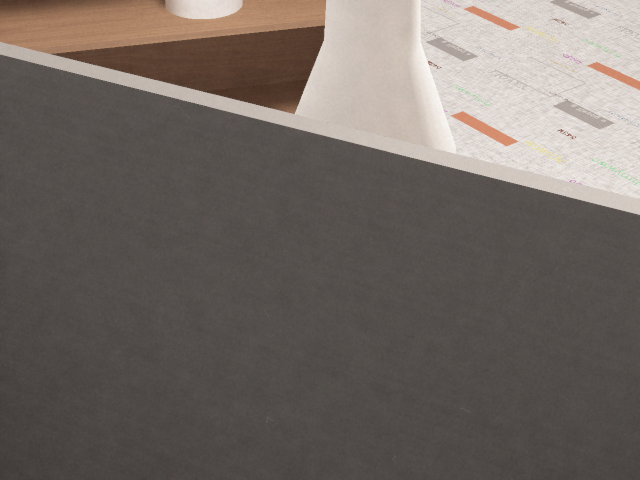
1. The surface at (126,468) is less than 20 centimeters from camera, true?
no
2. Tell which is farther away: the surface at (62,60) or the surface at (112,449).
surface at (112,449)
3. Depth to the surface at (125,385), please. (Unit: centimeters) Just the number.
34.0
4. the surface at (443,367) further than 40 centimeters from cam
no
